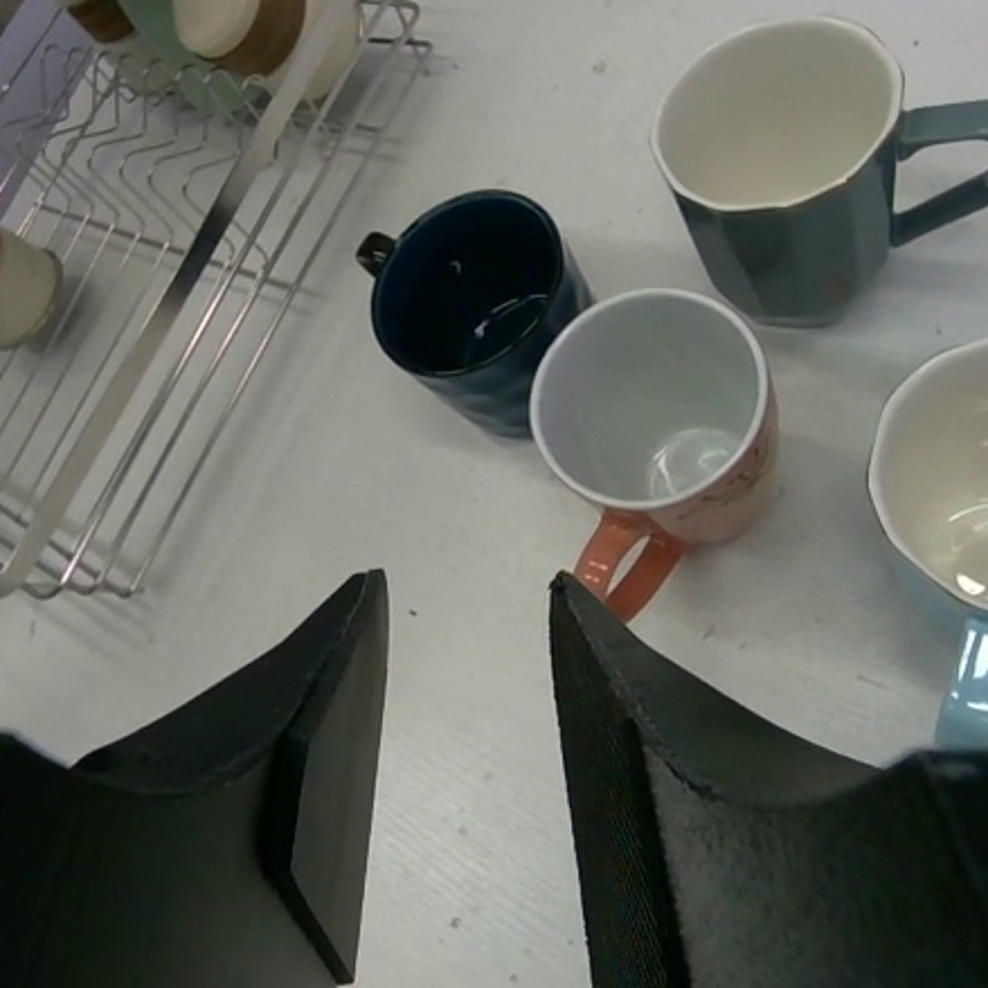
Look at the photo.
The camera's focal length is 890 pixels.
Prompt: Could you work out how far sideways the hand has to go to line up with the handle at (923, 217)?
Response: Looks like 173 millimetres to the right.

Prompt: Is the gap between the fingertips and the navy mug at (471, 309) smaller than 200 millimetres?
Response: no

Prompt: How far is the salmon-pink mug at (658, 424) from me, looking through this camera?
Response: About 380 millimetres.

